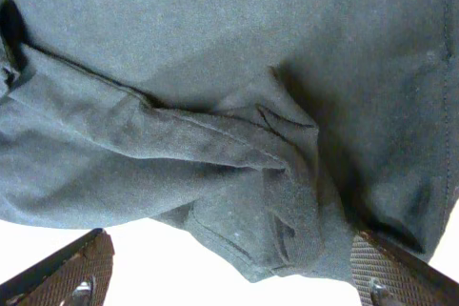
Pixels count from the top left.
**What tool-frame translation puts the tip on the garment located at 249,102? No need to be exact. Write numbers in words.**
right by one centimetre, up by two centimetres and forward by nine centimetres

